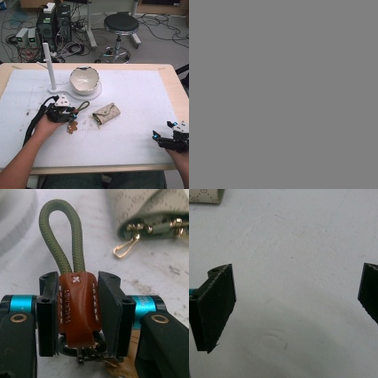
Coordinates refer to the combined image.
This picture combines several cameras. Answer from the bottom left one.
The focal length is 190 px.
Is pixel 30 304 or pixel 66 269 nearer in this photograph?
pixel 30 304

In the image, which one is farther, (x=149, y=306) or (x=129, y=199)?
(x=129, y=199)

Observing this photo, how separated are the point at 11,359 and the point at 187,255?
15.5 cm

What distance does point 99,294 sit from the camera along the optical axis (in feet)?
0.327

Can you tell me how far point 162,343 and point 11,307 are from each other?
0.197ft

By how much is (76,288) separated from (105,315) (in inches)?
0.73

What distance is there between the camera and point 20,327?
0.209 feet

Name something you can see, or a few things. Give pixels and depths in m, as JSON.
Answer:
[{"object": "beige patterned key pouch", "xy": [157, 202], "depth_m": 0.157}]

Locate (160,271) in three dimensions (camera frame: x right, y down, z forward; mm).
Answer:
(48, -9, 156)

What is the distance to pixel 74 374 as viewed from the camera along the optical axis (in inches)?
4.43

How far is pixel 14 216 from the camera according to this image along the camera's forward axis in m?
0.159

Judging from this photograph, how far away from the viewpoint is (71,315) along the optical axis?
8.9 cm

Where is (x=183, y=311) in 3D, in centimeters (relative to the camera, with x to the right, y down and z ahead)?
(5.8, 1.9, 14.0)

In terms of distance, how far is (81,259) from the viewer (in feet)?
0.361

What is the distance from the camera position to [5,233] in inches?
5.87

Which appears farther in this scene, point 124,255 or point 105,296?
point 124,255

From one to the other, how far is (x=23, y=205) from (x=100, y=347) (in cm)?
14.4

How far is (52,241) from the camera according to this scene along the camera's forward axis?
0.363 ft
